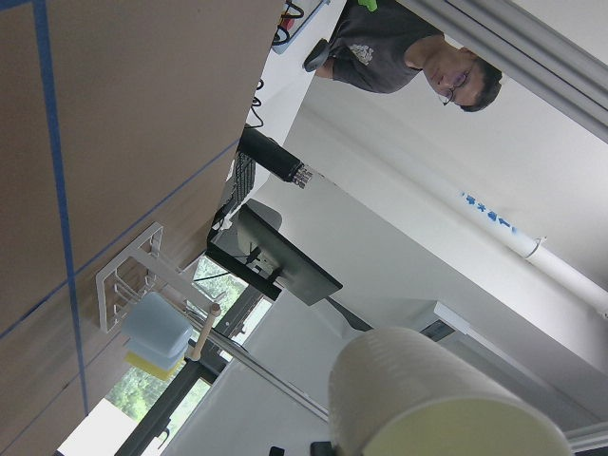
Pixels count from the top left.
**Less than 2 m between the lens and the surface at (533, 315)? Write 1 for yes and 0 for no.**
0

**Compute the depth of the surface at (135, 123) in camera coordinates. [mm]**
Approx. 480 mm.

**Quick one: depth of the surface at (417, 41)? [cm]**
Approx. 152 cm.

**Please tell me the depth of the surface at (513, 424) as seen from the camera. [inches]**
Approx. 7 in.

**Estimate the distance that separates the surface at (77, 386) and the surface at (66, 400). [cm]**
Approx. 3 cm.

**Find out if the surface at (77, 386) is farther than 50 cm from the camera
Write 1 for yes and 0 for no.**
1

